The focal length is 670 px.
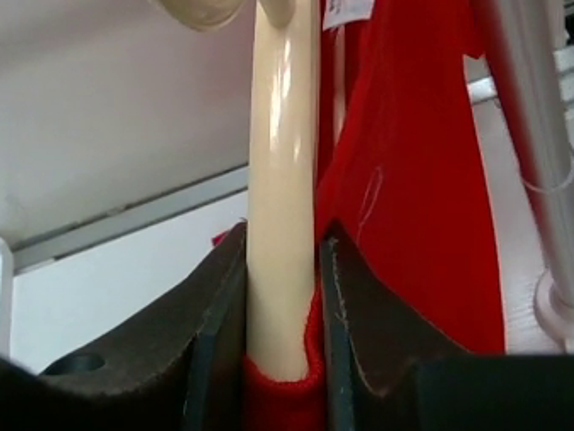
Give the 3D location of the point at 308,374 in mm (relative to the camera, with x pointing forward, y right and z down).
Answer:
(109, 3, 25)

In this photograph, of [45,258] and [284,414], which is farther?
[45,258]

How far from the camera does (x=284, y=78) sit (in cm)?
11.8

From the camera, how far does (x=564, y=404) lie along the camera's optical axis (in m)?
0.032

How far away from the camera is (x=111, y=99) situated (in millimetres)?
531

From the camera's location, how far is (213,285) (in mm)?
106

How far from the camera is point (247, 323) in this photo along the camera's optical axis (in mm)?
114

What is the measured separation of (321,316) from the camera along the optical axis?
0.112 metres

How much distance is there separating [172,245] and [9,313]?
17.8cm

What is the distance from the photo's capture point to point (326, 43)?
14.6 centimetres

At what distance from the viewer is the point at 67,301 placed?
2.141ft

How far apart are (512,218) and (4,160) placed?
0.426 m

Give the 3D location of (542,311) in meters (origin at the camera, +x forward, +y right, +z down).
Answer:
(0.485, 0.185, 0.069)

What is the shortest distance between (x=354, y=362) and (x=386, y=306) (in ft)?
0.070

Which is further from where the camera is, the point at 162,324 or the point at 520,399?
the point at 162,324

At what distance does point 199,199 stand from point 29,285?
0.626ft

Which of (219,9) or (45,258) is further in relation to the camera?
(45,258)
